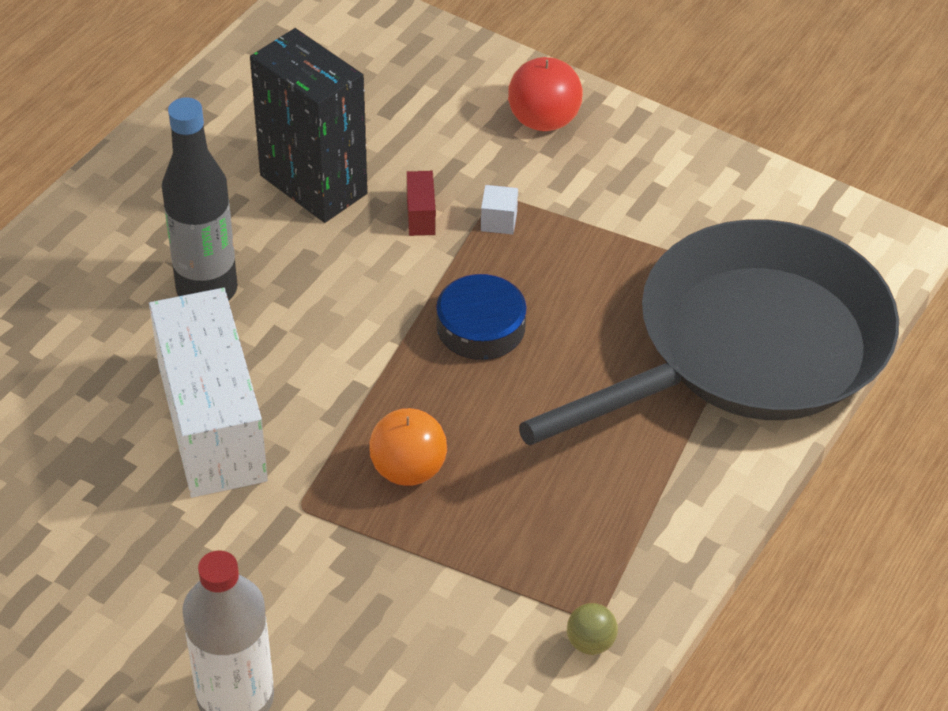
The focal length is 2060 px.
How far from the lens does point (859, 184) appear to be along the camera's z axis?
10.651 feet

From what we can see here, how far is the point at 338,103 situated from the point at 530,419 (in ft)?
1.247

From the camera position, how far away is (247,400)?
1788mm

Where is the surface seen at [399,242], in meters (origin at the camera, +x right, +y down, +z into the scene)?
(-0.074, -0.112, 2.038)

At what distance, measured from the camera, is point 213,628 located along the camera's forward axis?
1.576m

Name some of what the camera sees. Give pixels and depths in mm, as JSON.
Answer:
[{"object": "can", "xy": [481, 316], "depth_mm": 1926}, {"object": "box", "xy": [310, 124], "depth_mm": 1964}]

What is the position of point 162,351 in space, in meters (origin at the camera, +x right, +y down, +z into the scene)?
(-0.276, -0.004, 1.823)

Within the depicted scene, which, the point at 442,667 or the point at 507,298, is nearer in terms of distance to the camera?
the point at 442,667

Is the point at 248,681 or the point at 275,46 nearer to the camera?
the point at 248,681

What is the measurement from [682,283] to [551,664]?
445mm

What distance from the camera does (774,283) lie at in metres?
2.002

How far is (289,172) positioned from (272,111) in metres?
0.071

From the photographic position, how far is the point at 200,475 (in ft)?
5.931

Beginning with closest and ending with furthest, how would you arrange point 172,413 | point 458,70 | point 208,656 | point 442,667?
point 208,656 → point 442,667 → point 172,413 → point 458,70

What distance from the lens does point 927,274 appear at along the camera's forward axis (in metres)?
2.021

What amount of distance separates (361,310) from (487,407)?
171 millimetres

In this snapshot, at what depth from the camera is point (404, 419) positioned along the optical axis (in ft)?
5.930

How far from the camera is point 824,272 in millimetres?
1996
